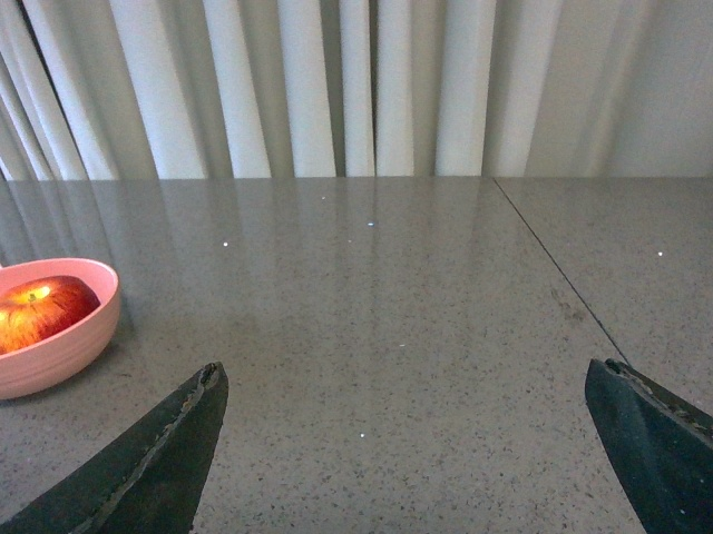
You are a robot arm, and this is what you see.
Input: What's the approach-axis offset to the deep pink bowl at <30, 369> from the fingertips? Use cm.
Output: Still 14.0 cm.
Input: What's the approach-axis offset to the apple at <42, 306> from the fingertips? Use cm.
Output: Still 18.4 cm.
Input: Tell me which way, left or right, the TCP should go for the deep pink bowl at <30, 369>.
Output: For the deep pink bowl at <30, 369>, it's left.
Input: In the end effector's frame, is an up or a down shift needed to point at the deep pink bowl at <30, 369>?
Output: It's down in the gripper's frame.
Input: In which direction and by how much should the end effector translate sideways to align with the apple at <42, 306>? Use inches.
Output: I'd say 9.2 in left.
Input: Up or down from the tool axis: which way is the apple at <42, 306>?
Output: It's down in the gripper's frame.
